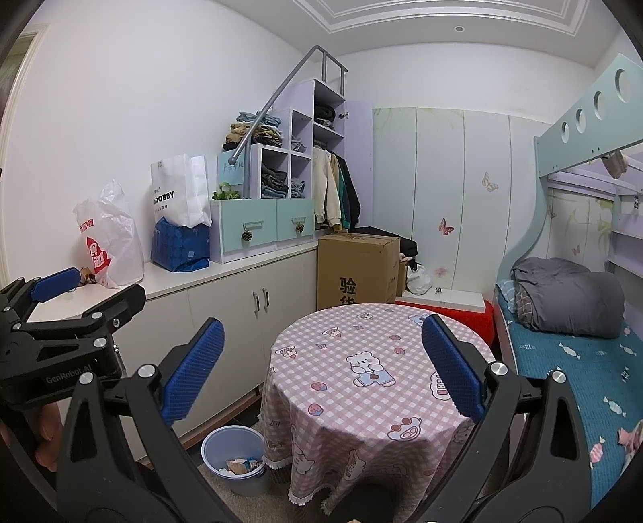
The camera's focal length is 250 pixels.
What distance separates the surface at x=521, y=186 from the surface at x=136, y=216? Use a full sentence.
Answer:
The actual distance between the surface at x=521, y=186 and the surface at x=136, y=216 is close to 2.48 m.
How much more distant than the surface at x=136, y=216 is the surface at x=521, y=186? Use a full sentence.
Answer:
The difference in camera distance, the surface at x=521, y=186 minus the surface at x=136, y=216, is 0.42 m.
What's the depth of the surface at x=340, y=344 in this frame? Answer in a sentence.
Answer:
The distance from the camera to the surface at x=340, y=344 comes out to 0.60 m.
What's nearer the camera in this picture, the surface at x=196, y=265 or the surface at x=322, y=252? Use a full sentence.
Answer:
Comparing the surface at x=196, y=265 and the surface at x=322, y=252, the smaller distance from the camera belongs to the surface at x=196, y=265.
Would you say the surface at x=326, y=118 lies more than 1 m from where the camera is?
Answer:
Yep
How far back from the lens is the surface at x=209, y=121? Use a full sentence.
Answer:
The z-distance from the camera to the surface at x=209, y=121 is 1.24 m.
